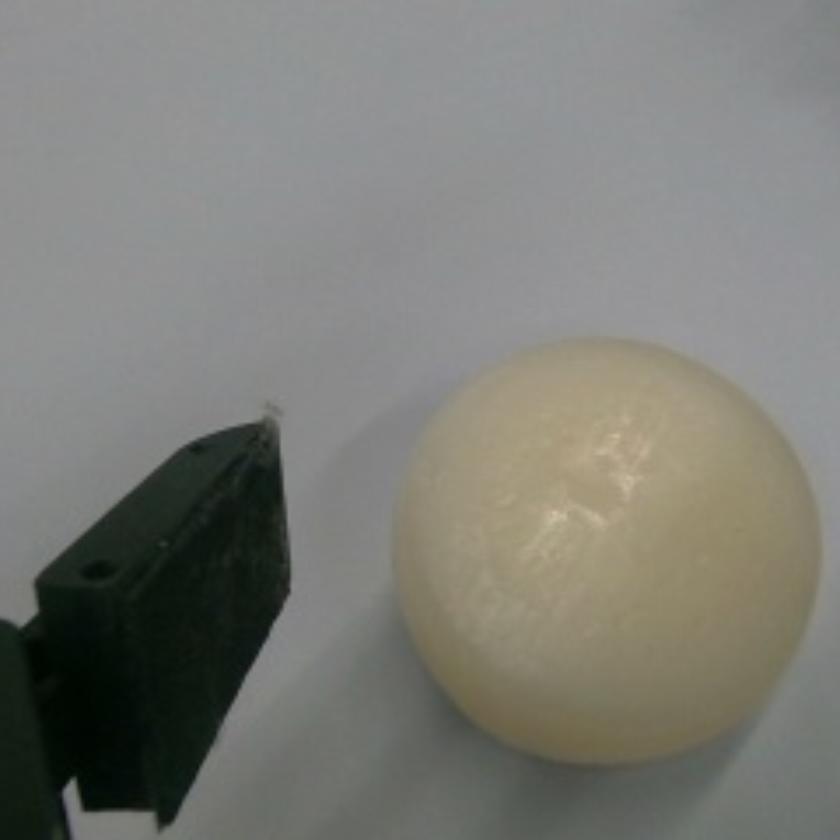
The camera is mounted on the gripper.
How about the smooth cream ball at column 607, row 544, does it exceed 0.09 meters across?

no

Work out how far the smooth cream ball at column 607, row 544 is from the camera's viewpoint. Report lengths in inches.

4.3 inches

